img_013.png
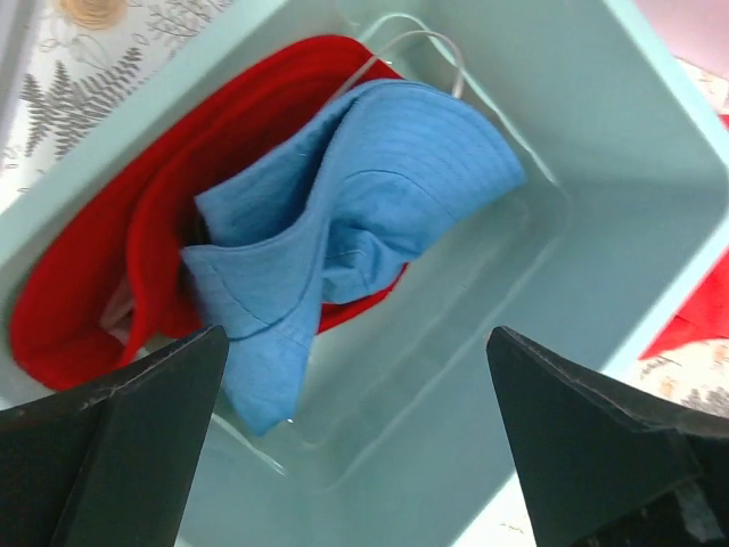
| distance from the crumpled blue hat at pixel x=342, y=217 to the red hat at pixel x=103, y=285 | 0.114 m |
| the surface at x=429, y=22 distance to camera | 0.250 m |
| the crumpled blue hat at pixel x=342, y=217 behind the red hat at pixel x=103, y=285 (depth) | 0.054 m |
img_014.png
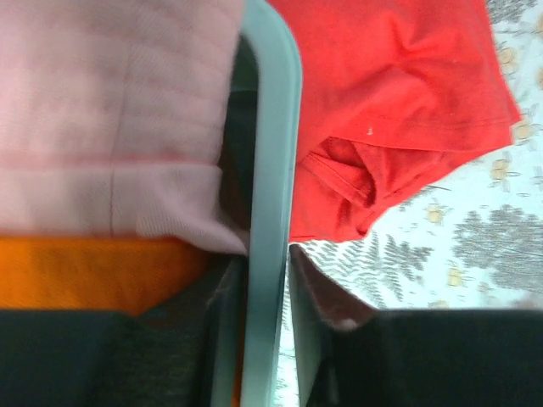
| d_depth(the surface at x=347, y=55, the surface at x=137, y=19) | 0.108 m |
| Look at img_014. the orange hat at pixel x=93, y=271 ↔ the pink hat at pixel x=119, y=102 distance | 0.055 m |
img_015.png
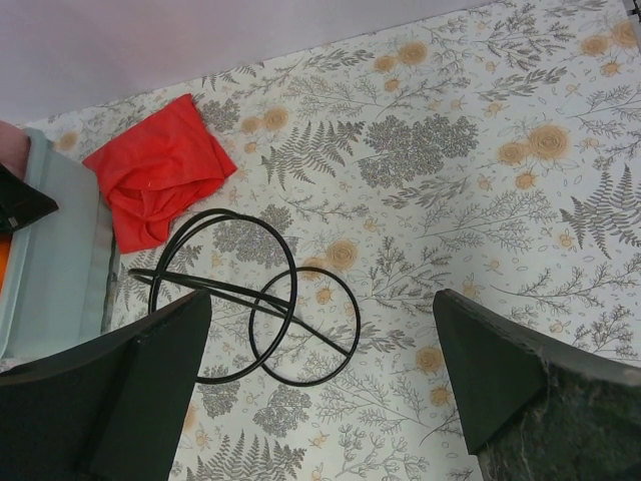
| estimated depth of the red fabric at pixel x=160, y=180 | 0.564 m |
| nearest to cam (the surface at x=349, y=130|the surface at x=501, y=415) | the surface at x=501, y=415 |
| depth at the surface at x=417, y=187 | 0.493 m |
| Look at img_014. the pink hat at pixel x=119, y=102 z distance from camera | 0.106 m |
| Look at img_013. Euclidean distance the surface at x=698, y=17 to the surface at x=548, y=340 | 0.282 m |
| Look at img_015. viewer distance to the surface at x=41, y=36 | 0.557 m |
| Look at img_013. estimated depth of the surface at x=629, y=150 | 0.227 m |
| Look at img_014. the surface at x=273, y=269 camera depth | 0.124 m |
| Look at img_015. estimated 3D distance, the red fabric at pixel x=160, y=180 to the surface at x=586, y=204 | 0.546 m |
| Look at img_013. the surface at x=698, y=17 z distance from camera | 0.320 m |
